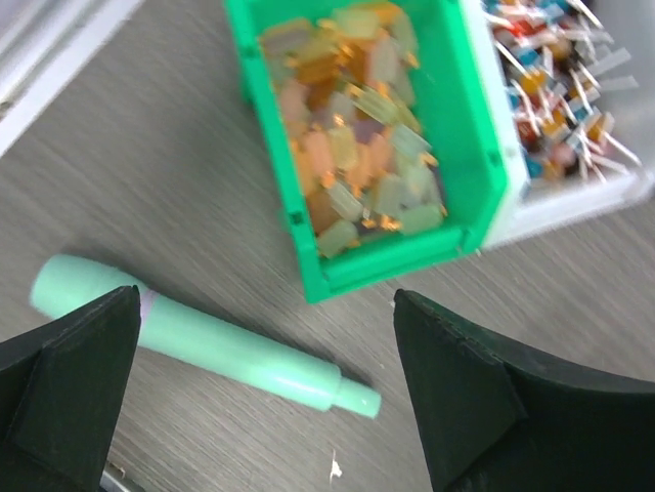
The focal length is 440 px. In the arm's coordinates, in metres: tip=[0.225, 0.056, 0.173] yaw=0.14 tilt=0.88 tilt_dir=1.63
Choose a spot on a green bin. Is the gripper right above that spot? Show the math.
Green bin: at (452, 110)
Where the gripper would land: (246, 276)
Offset right in the picture ~ 0.116 m
Offset up in the picture ~ 0.098 m
Picture right, in the arm's axes = (cos(yaw), sin(yaw)) = (cos(0.14), sin(0.14)) = (0.990, 0.140)
Picture up, in the arm's axes = (-sin(yaw), cos(yaw)) = (-0.140, 0.990)
Move = offset right * picture right + offset up * picture up = 0.116 * (0.990, 0.140) + 0.098 * (-0.140, 0.990) = (0.101, 0.113) m
Goal = tip + move = (0.225, 0.056) + (0.101, 0.113) = (0.326, 0.169) m
Distance to move = sqrt(0.101**2 + 0.113**2) = 0.152 m
Lined up (within 0.02 m)? 0.152 >= 0.02, so no
